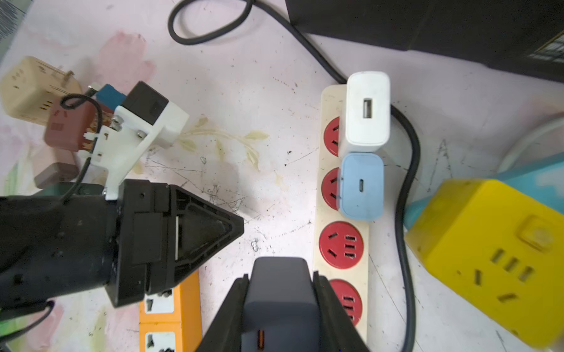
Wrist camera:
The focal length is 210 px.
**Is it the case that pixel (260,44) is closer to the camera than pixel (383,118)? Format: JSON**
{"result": false}

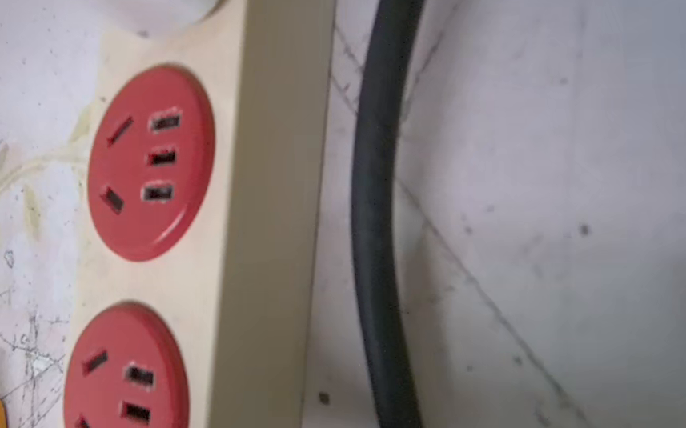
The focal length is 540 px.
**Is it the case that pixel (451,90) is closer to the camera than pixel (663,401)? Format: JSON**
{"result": false}

